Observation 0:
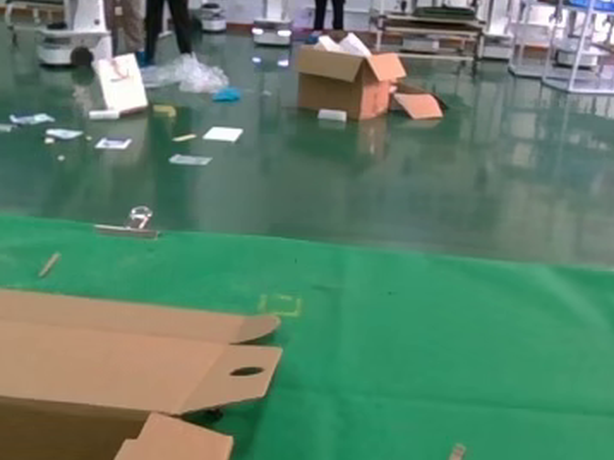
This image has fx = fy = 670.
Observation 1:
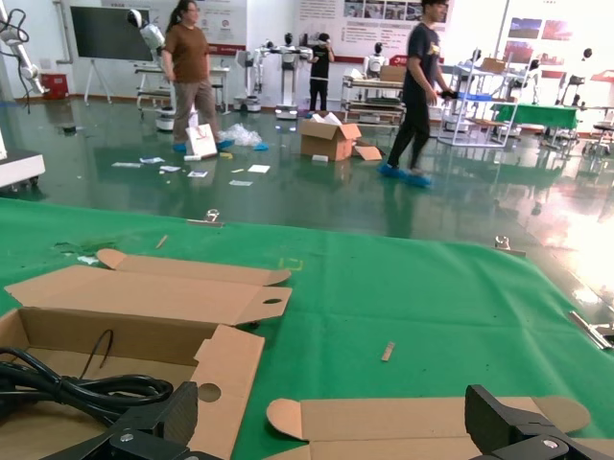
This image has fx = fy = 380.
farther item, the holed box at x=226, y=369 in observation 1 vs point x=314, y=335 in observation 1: point x=314, y=335 in observation 1
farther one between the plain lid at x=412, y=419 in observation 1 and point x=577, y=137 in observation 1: point x=577, y=137 in observation 1
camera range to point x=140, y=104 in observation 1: 5.40 m
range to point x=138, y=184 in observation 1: 3.09 m
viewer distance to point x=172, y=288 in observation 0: 0.65 m
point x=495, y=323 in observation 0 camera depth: 0.61 m
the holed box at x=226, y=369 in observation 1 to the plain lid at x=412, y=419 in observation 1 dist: 0.19 m
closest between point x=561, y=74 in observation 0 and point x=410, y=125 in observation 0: point x=410, y=125 in observation 0
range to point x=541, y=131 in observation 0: 3.98 m
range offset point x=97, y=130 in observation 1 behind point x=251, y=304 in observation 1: 3.96 m
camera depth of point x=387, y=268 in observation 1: 0.63 m
